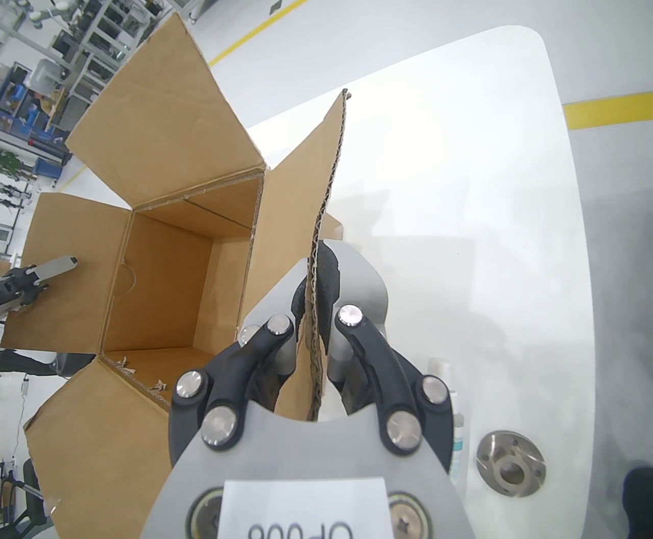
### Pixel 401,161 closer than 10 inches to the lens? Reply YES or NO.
NO.

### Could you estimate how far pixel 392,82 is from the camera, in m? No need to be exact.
~0.35 metres.

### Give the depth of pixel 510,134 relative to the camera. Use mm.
~258 millimetres.

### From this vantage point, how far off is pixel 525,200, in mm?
~240 millimetres.

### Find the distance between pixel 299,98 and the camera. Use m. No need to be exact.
~1.37 metres.

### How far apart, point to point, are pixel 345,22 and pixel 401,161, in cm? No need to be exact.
~157 centimetres.

